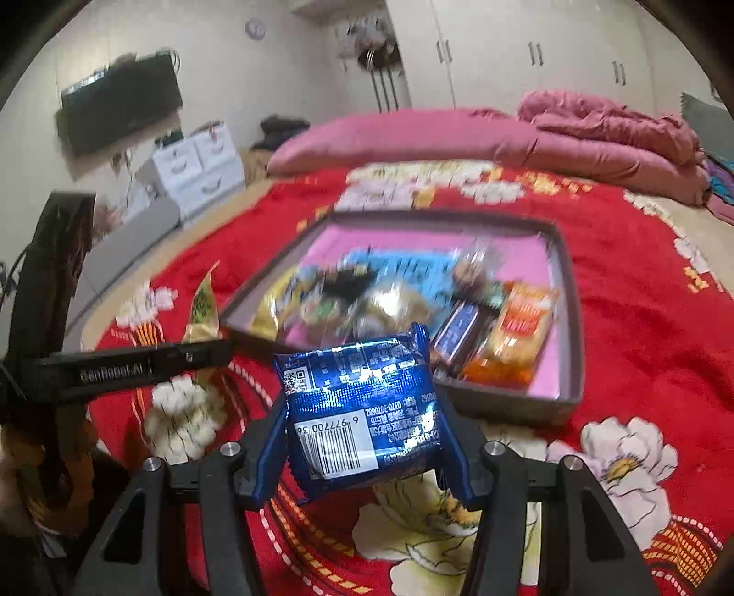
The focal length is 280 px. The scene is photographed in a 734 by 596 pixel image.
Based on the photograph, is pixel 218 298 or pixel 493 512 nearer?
pixel 493 512

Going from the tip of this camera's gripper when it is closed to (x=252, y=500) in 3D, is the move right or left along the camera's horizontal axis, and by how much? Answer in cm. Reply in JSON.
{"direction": "left", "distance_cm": 3.2}

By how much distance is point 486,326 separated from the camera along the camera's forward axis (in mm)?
195

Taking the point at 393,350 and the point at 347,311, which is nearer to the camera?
the point at 393,350

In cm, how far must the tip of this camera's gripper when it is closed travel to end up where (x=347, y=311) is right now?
10.9

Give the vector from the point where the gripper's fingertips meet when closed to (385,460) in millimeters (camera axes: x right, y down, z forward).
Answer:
(6, 13, -38)

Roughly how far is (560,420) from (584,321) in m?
0.10

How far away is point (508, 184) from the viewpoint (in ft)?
1.23

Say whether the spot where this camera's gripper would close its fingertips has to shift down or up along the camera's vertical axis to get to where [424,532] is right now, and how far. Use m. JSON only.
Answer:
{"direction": "down", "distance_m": 0.075}

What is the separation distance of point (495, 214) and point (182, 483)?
34.7 cm

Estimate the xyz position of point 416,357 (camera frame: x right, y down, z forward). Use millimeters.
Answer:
(21, 14, 109)

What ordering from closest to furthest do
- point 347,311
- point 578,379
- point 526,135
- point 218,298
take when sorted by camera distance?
point 578,379 < point 347,311 < point 218,298 < point 526,135

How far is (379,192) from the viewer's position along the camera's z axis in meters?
0.43

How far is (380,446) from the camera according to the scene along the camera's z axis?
94 millimetres

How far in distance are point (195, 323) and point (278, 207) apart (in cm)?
41.0

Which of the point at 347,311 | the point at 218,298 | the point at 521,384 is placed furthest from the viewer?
the point at 218,298

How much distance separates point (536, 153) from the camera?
456 mm

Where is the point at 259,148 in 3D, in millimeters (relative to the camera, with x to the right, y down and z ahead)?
(-817, -1360, 1803)

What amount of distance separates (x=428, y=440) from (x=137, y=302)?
496mm

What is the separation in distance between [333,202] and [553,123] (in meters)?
0.57

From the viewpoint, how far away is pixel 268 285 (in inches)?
11.98

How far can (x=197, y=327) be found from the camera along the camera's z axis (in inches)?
6.93

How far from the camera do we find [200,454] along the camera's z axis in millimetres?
173

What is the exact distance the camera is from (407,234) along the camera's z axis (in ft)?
1.10

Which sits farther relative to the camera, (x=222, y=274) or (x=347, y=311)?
(x=222, y=274)

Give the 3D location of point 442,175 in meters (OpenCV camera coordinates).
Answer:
(0.144, -0.269, 0.458)

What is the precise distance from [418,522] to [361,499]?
0.04m
